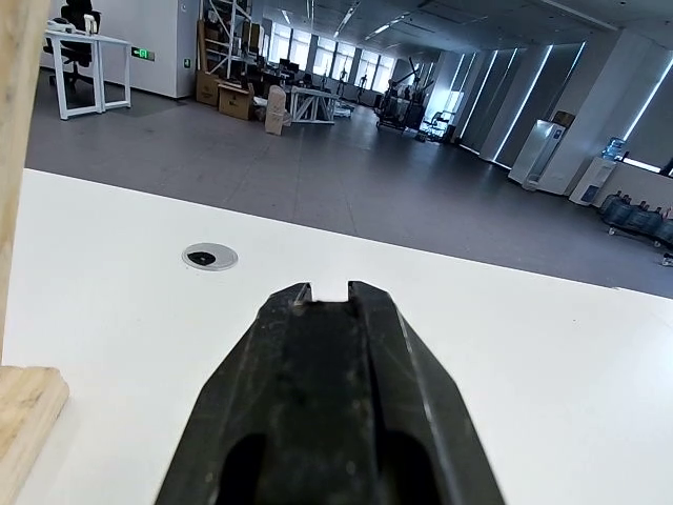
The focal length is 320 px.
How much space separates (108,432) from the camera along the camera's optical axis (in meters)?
0.187

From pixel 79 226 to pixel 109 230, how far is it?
0.031 meters

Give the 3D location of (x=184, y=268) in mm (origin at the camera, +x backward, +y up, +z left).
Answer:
(-333, 5, 153)

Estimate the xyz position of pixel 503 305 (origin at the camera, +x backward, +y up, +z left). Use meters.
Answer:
(-0.422, -0.042, -0.225)

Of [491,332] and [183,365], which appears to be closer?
[183,365]

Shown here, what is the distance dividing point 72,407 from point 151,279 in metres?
0.139

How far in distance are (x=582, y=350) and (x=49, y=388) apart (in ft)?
1.618

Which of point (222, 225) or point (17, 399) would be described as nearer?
point (17, 399)

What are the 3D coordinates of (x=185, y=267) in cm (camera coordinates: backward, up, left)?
(-33.5, 0.6, 15.3)

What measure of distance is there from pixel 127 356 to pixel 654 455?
0.428 m

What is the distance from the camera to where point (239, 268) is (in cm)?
35.5

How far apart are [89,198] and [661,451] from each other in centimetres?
65.5

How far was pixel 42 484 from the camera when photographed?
6.23 inches

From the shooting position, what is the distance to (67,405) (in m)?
0.194

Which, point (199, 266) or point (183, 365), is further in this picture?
point (199, 266)

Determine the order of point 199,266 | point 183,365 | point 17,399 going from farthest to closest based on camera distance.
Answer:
point 199,266
point 183,365
point 17,399

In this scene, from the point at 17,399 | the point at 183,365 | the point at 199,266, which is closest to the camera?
the point at 17,399

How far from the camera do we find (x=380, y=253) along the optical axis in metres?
0.468

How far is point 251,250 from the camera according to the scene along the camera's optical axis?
392 millimetres

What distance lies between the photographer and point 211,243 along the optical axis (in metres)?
0.385

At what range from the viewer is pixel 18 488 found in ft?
0.498

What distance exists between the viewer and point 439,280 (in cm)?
44.0

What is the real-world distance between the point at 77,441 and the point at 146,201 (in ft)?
1.105
